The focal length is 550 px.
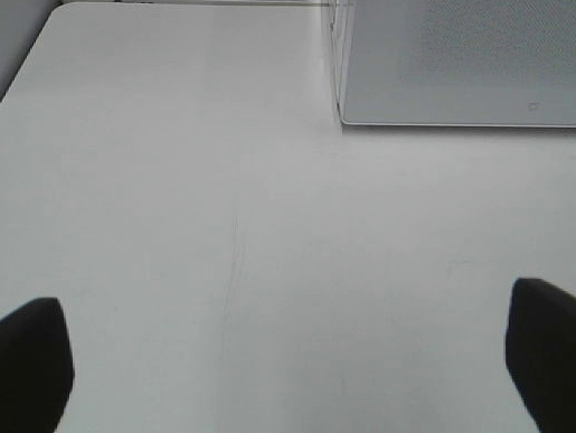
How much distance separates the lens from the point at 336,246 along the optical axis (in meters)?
0.46

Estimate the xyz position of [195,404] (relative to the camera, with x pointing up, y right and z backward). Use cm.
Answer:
(-12.5, -6.2, -37.6)

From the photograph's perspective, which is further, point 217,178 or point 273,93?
point 273,93

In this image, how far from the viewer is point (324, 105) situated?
1.899ft

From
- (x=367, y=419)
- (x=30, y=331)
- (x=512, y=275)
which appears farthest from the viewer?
(x=512, y=275)

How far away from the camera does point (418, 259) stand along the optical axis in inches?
17.71

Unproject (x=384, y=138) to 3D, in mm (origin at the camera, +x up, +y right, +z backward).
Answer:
(78, 95, -543)

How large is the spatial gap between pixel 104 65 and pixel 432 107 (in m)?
0.37

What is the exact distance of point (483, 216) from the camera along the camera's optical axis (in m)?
0.48

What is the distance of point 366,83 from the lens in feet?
1.63

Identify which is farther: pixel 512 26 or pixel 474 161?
pixel 474 161

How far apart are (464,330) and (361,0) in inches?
10.54

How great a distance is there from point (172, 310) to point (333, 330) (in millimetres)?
122

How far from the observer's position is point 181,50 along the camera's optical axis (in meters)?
0.65

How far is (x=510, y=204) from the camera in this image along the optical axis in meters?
0.49

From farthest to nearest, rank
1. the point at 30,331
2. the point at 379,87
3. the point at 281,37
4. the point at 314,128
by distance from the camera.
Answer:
the point at 281,37, the point at 314,128, the point at 379,87, the point at 30,331

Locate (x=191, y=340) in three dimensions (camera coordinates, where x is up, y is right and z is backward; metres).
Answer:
(-0.090, -0.070, -0.405)

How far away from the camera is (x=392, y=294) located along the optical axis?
1.406 feet

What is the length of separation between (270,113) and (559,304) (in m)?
0.49

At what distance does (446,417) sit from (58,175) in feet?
1.27

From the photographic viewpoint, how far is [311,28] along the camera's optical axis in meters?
0.68

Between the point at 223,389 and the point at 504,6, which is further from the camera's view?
the point at 504,6

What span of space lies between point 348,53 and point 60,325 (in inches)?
16.19
